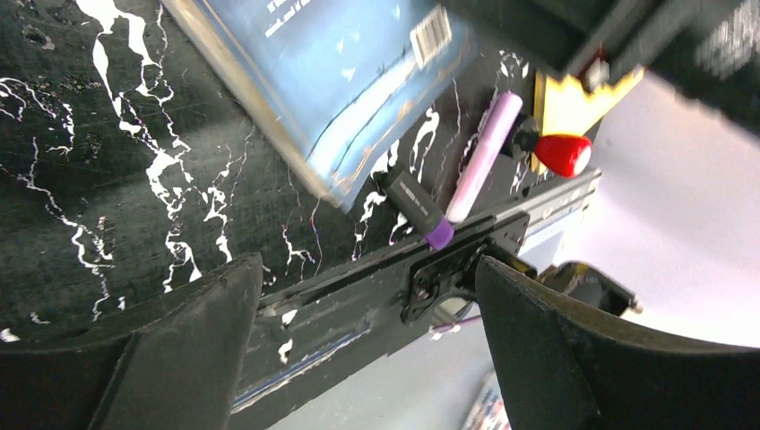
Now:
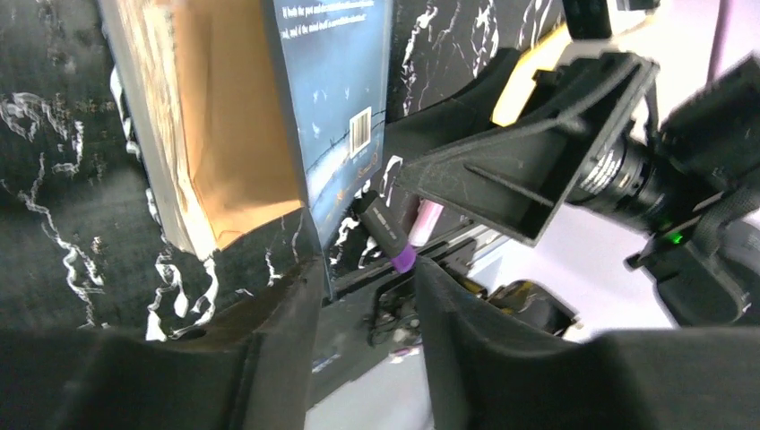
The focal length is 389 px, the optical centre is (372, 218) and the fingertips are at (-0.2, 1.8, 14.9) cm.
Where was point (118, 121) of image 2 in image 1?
[108, 101]
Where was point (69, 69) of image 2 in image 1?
[48, 50]
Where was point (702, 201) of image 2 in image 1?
out of view
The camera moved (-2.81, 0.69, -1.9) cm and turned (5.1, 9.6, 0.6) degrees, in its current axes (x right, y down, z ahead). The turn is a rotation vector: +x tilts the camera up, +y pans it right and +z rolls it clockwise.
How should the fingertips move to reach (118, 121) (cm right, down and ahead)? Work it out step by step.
Match in image 1: (108, 101)
Lens distortion: small
Corrected for the turn = (108, 101) rotated by (-5.1, -9.6, -0.6) degrees = (7, 128)
Disparity in x = 7 - 118 = -111 px
Pixels from centre = 7 - 372 = -365 px
Depth = (focal length * move right - pixels from centre * move ahead) / disparity = (389 * (-2.81) - (-365) * (-1.9)) / (-111) = (-1093.09 - 693.5) / (-111) = -1786.59 / (-111) = 16.1 cm
Right of the camera ≈ -10.7 cm
Down from the camera ≈ -4.1 cm
Offset = (right, down, depth) - fingertips = (-10.7, -4.1, 16.1) - (-0.2, 1.8, 14.9) = (-10.5, -5.9, 1.2) cm
Would the fingertips close on that exact spot? no
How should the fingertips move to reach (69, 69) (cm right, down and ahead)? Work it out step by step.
Match in image 1: (48, 50)
Lens distortion: small
Corrected for the turn = (48, 50) rotated by (-5.1, -9.6, -0.6) degrees = (-67, 69)
Disparity in x = -67 - 69 = -136 px
Pixels from centre = -67 - 372 = -439 px
Depth = (focal length * move right - pixels from centre * move ahead) / disparity = (389 * (-2.81) - (-439) * (-1.9)) / (-136) = (-1093.09 - 834.1) / (-136) = -1927.19 / (-136) = 14.2 cm
Right of the camera ≈ -11.3 cm
Down from the camera ≈ -5.5 cm
Offset = (right, down, depth) - fingertips = (-11.3, -5.5, 14.2) - (-0.2, 1.8, 14.9) = (-11.1, -7.3, -0.7) cm
Would the fingertips close on that exact spot? no
